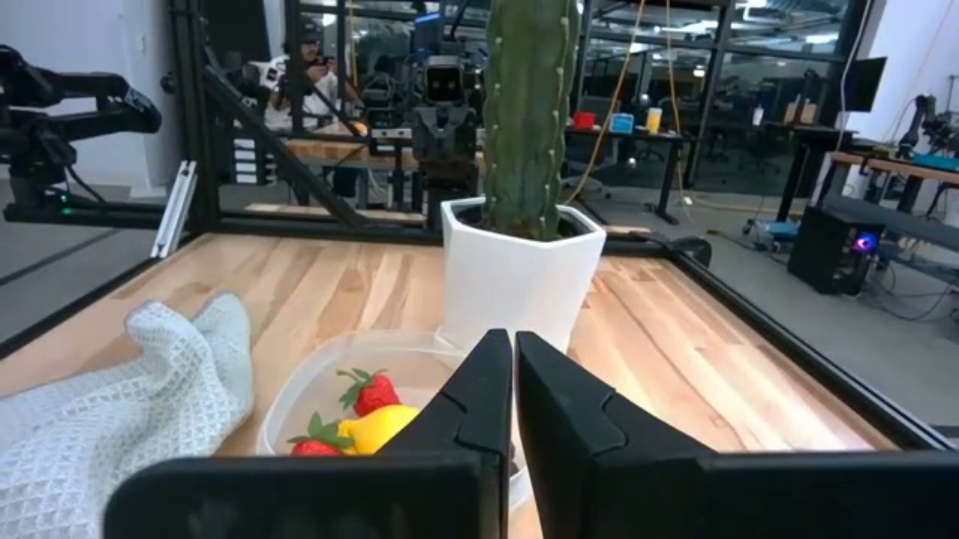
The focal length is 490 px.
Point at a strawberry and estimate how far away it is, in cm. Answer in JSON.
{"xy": [370, 394], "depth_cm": 33.6}
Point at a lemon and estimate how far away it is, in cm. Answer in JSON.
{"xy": [370, 428], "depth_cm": 28.6}
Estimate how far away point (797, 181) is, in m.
3.878
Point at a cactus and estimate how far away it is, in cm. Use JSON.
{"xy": [534, 24], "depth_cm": 34.6}
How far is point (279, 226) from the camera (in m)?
0.752
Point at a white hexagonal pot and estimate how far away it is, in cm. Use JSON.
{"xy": [517, 279], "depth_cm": 38.7}
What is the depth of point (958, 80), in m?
3.243
